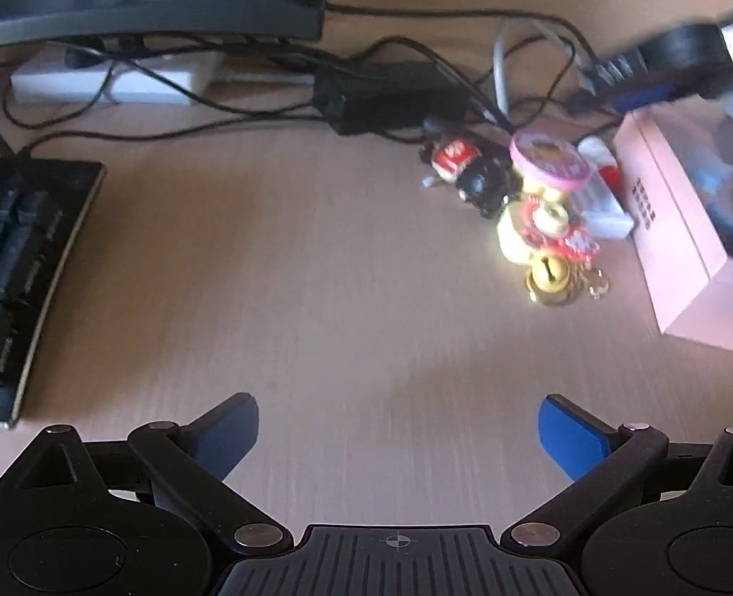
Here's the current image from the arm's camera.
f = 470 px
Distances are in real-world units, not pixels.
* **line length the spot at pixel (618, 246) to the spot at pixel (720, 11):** 27 cm
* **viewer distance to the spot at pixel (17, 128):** 27 cm
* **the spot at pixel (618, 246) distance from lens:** 28 cm
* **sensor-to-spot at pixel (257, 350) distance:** 20 cm
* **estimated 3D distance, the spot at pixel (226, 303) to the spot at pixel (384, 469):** 10 cm
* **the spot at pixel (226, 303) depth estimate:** 21 cm
